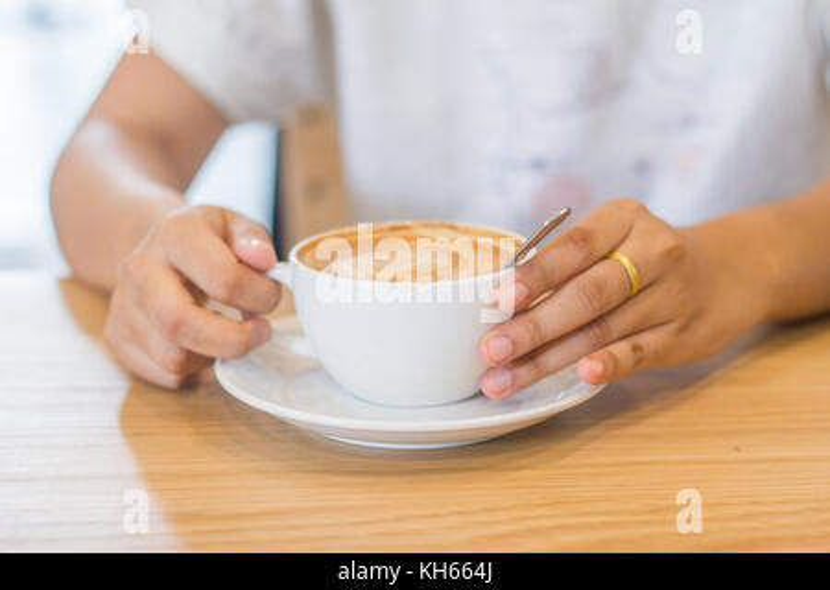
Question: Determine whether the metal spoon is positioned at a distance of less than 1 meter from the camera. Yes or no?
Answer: yes

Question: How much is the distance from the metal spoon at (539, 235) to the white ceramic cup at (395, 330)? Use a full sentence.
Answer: Taking depth into account, the metal spoon at (539, 235) and the white ceramic cup at (395, 330) are 0.070 meters apart.

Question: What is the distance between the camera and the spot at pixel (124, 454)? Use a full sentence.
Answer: Relative to the camera, the spot at pixel (124, 454) sits at a depth of 0.549 meters.

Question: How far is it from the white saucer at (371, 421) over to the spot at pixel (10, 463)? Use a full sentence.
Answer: Measured point to point, the white saucer at (371, 421) and the spot at pixel (10, 463) are 0.142 meters apart.

